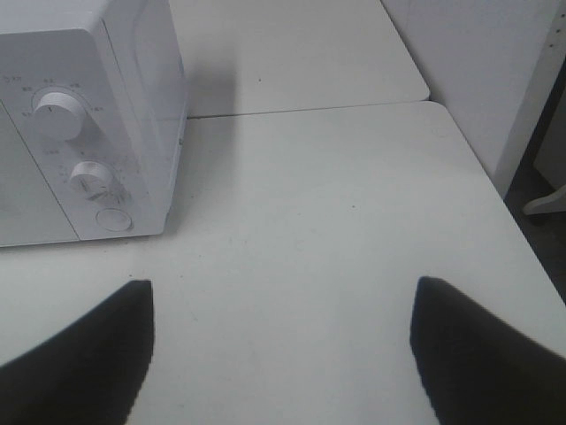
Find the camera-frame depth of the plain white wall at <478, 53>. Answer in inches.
22.6 in
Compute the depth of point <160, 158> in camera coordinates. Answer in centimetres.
49.8 cm
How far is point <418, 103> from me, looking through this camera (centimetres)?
68.8 cm
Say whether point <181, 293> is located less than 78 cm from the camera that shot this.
Yep
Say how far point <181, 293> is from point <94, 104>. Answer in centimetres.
20.3 cm
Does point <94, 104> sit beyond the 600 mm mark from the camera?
Nope
